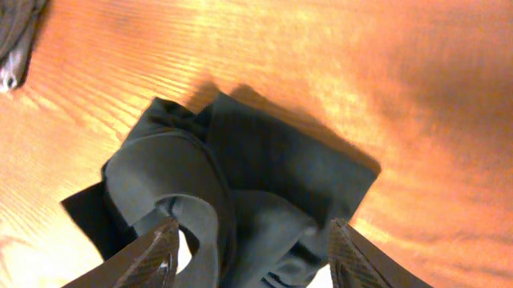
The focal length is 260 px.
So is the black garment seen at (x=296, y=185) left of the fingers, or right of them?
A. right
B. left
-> A.
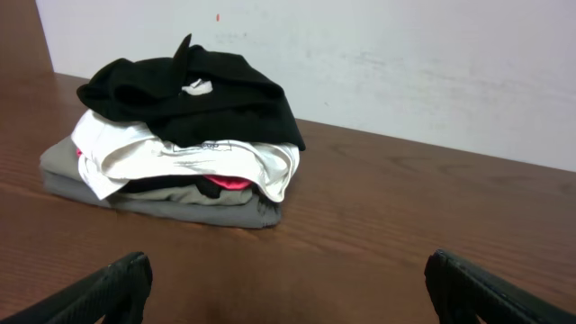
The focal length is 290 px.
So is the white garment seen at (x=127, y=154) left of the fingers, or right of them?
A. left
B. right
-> A.
